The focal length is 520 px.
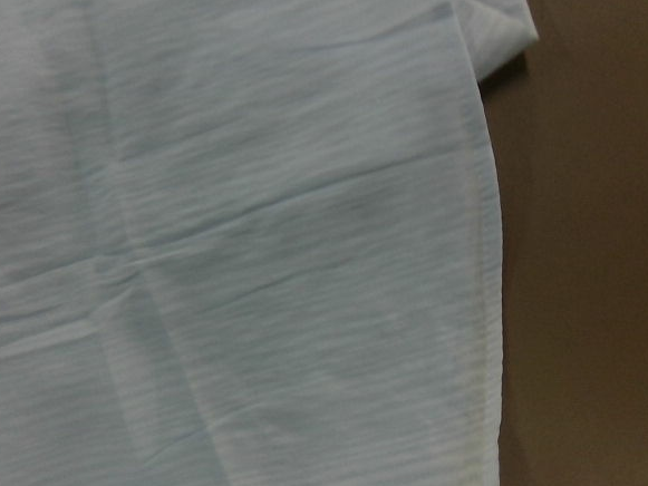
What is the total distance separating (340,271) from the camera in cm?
21.8

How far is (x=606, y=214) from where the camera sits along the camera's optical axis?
0.691ft

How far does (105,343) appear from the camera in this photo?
0.728ft

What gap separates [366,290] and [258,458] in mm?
84

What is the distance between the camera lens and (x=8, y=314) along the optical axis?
0.742 feet

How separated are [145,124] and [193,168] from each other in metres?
0.029

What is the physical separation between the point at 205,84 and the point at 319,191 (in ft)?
0.226

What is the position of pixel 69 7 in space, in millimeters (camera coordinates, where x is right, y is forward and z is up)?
(-114, 230, 106)

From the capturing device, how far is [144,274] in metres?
0.222

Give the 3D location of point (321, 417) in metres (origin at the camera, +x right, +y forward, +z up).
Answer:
(-0.001, 0.216, -0.073)

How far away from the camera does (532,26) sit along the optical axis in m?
0.214

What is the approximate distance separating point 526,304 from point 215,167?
14.3 cm

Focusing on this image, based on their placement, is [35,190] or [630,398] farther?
[35,190]

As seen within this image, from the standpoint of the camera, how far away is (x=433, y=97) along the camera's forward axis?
0.707 ft

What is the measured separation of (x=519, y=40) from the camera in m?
0.214

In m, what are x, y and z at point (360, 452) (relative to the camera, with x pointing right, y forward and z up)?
(0.015, 0.214, -0.086)

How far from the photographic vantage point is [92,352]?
222mm

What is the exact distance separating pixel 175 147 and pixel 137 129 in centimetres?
1.9

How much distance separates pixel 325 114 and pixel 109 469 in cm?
17.8
